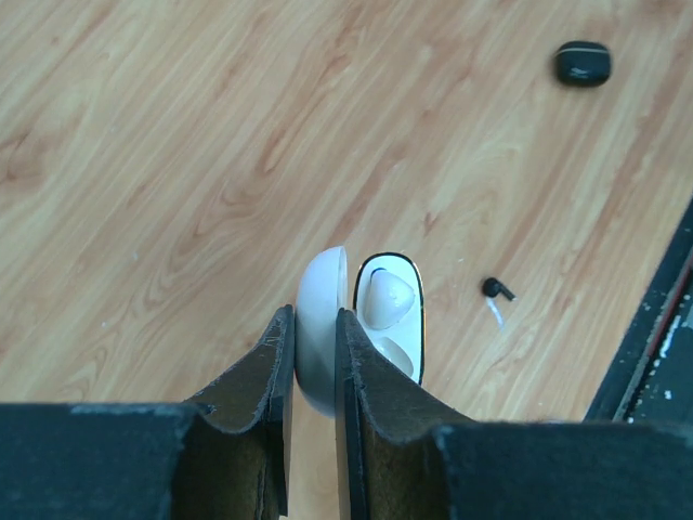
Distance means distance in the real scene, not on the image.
The vector from point (81, 142) to point (266, 235) has a length of 7.7 inches.
Measured in 3D, the distance from point (531, 156) to point (689, 74) is 7.9 inches.
The Euclidean distance from point (454, 402) to point (366, 313) measures 11.5 inches.
Between point (266, 235) and point (689, 74), the more distant from the lens is point (689, 74).
The depth of point (81, 142) exceeds that of point (366, 313) by 10.8 inches.
